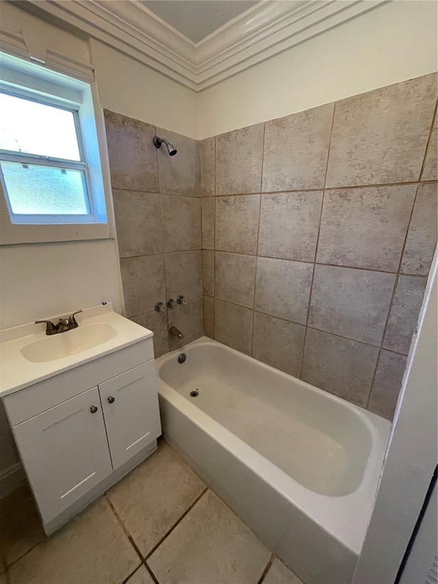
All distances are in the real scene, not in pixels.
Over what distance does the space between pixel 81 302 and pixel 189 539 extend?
1272mm

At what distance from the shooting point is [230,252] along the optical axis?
1.68 meters

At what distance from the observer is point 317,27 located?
3.47ft

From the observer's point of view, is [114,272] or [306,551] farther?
[114,272]

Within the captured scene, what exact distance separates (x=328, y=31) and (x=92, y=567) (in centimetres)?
252

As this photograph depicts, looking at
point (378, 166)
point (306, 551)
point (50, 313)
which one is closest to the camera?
point (306, 551)

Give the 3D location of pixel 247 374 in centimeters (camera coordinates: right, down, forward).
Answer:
(22, 64, 180)

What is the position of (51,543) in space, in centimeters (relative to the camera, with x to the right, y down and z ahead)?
(-74, 111, 102)

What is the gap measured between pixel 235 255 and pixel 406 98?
1093 mm

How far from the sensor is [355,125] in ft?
3.48

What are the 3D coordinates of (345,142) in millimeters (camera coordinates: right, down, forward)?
(598, -706, 1096)

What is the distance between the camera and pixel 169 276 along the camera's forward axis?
1.67 m

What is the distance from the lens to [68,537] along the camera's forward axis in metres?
1.04

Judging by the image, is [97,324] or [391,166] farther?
[97,324]

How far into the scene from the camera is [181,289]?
1.77 metres

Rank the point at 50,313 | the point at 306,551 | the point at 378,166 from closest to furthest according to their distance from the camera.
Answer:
the point at 306,551, the point at 378,166, the point at 50,313

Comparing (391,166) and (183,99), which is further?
(183,99)

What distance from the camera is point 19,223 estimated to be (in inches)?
43.3

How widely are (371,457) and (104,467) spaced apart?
1.27 meters

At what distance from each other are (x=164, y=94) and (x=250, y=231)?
0.97 m

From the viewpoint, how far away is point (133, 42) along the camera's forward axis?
1188 mm

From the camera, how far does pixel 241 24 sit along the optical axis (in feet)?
3.91

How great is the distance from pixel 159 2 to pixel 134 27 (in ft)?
0.53
